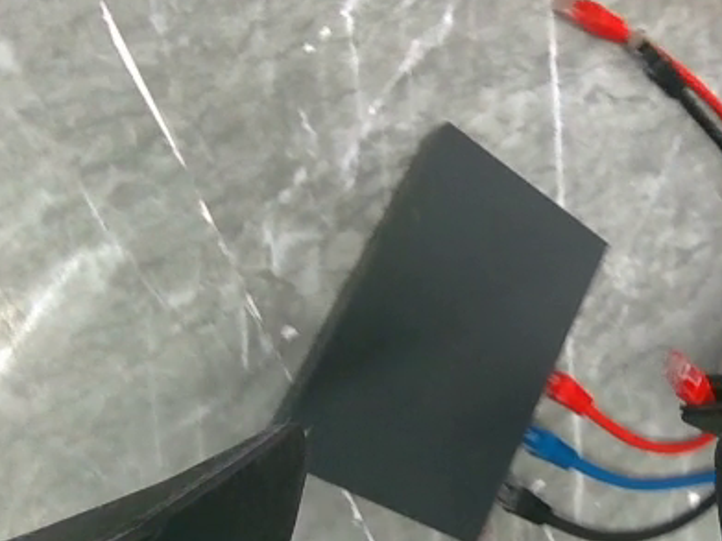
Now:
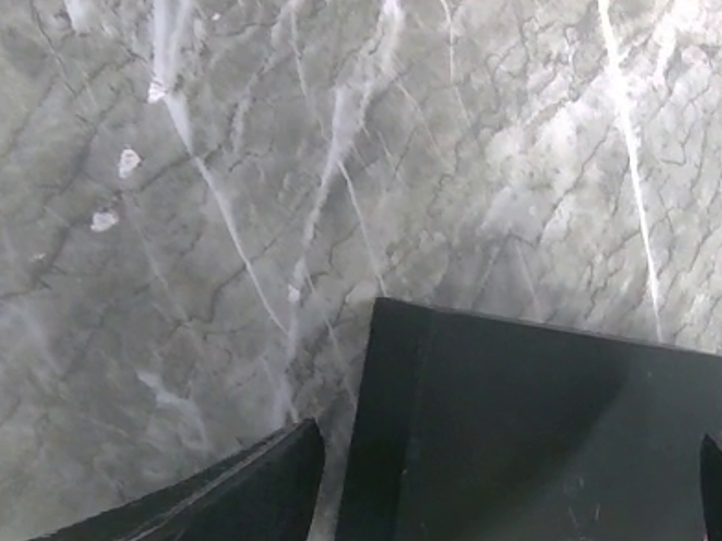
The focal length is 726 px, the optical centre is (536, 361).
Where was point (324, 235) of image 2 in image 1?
[392, 93]
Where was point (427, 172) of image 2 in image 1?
[447, 89]
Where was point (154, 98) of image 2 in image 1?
[342, 14]
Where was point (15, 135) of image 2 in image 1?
[291, 7]
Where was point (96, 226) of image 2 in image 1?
[306, 48]
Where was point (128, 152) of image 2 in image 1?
[326, 28]
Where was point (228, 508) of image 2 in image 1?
on the gripper
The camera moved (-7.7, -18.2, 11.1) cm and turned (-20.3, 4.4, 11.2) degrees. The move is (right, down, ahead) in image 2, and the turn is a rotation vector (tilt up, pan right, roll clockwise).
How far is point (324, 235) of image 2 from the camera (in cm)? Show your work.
In image 1: (392, 93)
Lens distortion: small
Corrected for the turn = (392, 93) rotated by (20.3, -4.4, -11.2) degrees = (201, -218)
Parallax in y = -218 - 235 = -453 px
Pixels from centre = -218 - 361 = -579 px
Depth = (focal length * move down - pixels from centre * move ahead) / parallax = (726 * (-18.2) - (-579) * 11.1) / (-453) = (-13213.2 - (-6426.9)) / (-453) = -6786.3 / (-453) = 15.0 cm
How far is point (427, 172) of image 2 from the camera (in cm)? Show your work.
In image 1: (447, 89)
Lens distortion: small
Corrected for the turn = (447, 89) rotated by (20.3, -4.4, -11.2) degrees = (268, -236)
Parallax in y = -236 - 172 = -408 px
Pixels from centre = -236 - 361 = -597 px
Depth = (focal length * move down - pixels from centre * move ahead) / parallax = (726 * (-18.2) - (-597) * 11.1) / (-408) = (-13213.2 - (-6626.7)) / (-408) = -6586.5 / (-408) = 16.1 cm
